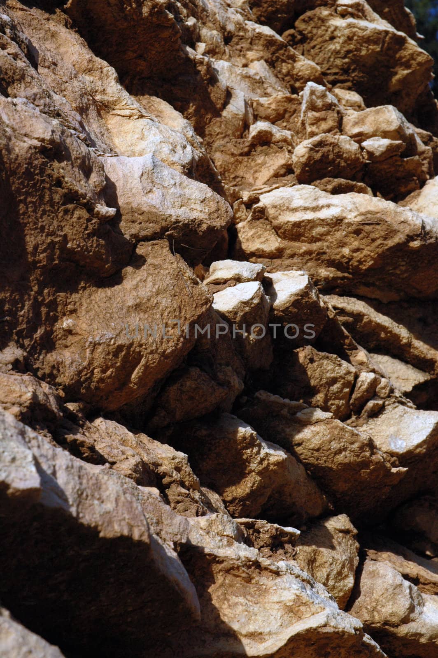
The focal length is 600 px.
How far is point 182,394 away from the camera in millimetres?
3986

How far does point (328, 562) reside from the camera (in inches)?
171

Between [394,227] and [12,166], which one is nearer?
[12,166]

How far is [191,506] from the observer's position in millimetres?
3375

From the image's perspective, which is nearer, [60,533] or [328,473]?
[60,533]

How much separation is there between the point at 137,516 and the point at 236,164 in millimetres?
5102

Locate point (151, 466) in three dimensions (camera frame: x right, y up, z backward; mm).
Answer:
(-381, -783, -3381)

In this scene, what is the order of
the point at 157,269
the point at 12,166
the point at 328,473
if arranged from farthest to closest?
the point at 328,473, the point at 157,269, the point at 12,166

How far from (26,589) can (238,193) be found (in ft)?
15.8

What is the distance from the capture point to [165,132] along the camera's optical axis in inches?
206

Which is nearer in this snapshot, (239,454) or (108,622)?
(108,622)

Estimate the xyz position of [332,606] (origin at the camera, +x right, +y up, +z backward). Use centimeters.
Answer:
(57, -139, -299)

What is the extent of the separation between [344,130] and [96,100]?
3184 millimetres

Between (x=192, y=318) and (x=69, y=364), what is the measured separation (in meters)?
0.83

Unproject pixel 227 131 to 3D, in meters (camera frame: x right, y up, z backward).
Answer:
(0.10, 2.21, -6.67)

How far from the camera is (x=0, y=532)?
198 cm

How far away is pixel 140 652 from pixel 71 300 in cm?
193

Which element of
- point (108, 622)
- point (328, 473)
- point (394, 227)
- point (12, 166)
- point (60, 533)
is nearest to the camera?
point (60, 533)

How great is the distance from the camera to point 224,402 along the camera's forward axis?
4.40 metres

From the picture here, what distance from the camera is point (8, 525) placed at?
6.47 ft

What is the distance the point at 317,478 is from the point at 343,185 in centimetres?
319

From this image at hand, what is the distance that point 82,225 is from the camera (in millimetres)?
3578

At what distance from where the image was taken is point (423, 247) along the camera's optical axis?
225 inches
